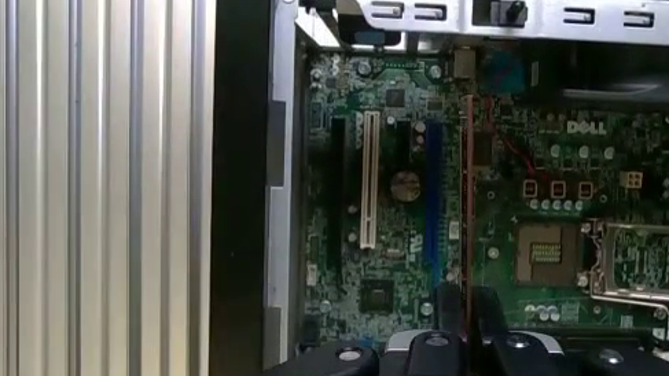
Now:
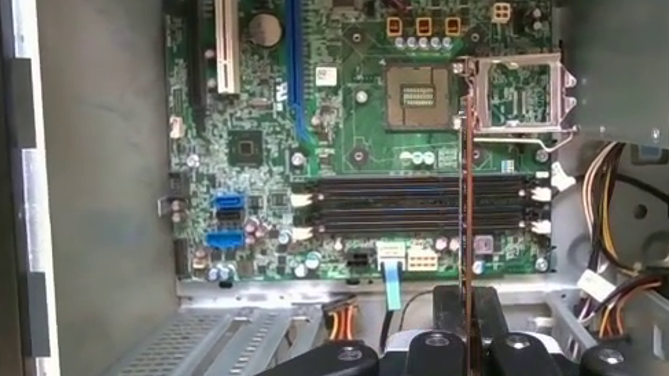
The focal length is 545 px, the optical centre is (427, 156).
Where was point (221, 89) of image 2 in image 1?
[364, 244]
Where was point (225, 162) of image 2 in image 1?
[356, 309]
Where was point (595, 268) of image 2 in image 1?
out of view
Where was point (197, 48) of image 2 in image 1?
[340, 201]
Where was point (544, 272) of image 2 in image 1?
out of view
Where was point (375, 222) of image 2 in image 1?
hidden
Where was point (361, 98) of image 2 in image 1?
[494, 254]
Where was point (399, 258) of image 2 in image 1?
out of view
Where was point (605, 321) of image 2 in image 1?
out of view
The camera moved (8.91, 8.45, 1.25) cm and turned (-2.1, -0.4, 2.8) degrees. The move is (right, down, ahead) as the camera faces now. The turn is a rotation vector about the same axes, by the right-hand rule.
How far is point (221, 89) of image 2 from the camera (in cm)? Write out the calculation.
In image 1: (364, 244)
Lens distortion: small
Without the rotation = (364, 244) rotated by (2.1, 0.4, -2.8) degrees = (372, 226)
Parallax in x = 372 - 221 = 151 px
Pixels from centre = 372 - 427 = -55 px
Depth = (focal length * move right - pixels from centre * move ahead) / parallax = (545 * 8.91 - (-55) * 1.25) / 151 = (4855.95 - (-68.75)) / 151 = 4924.7 / 151 = 32.6 cm
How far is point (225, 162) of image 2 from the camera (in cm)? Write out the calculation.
In image 1: (356, 309)
Lens distortion: small
Without the rotation = (356, 309) rotated by (2.1, 0.4, -2.8) degrees = (368, 291)
Parallax in x = 368 - 225 = 143 px
Pixels from centre = 368 - 427 = -59 px
Depth = (focal length * move right - pixels from centre * move ahead) / parallax = (545 * 8.91 - (-59) * 1.25) / 143 = (4855.95 - (-73.75)) / 143 = 4929.7 / 143 = 34.5 cm
